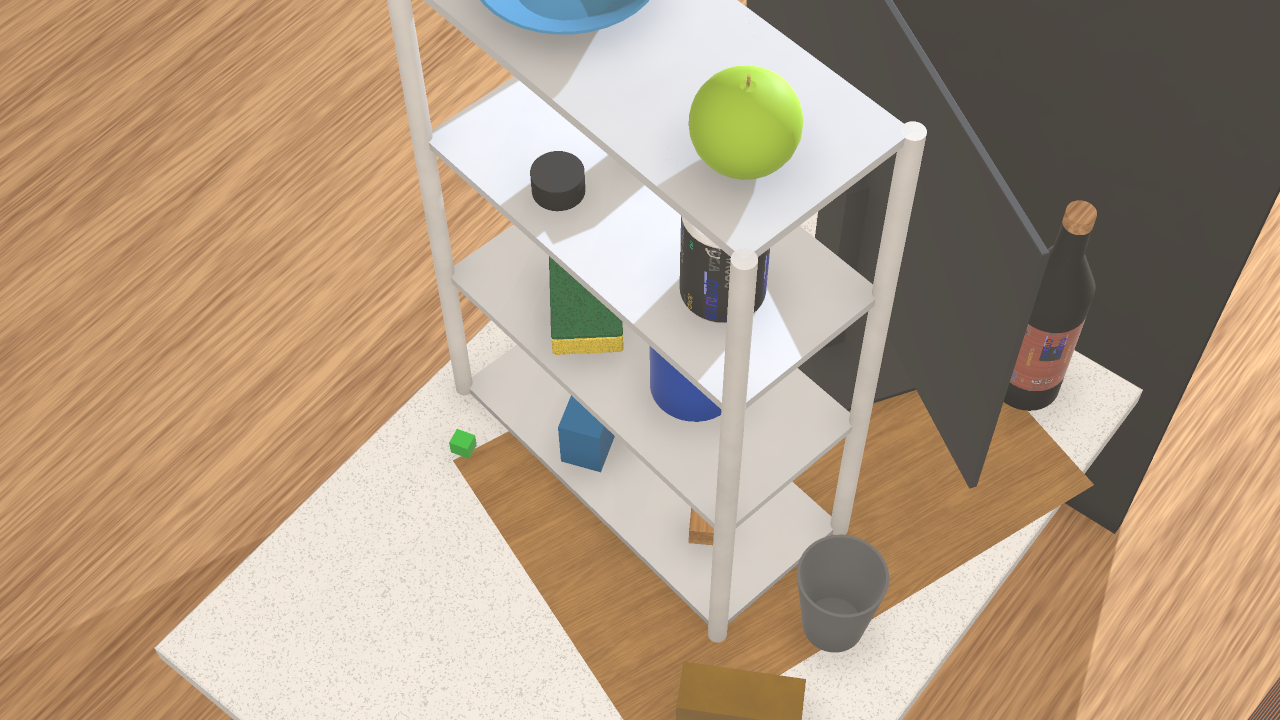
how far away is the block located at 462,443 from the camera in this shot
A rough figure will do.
roughly 1.8 m

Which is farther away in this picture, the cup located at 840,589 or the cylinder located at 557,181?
the cup

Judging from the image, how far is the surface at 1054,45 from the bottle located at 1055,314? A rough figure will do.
roughly 0.4 m

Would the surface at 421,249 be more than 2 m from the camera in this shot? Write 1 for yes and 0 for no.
1

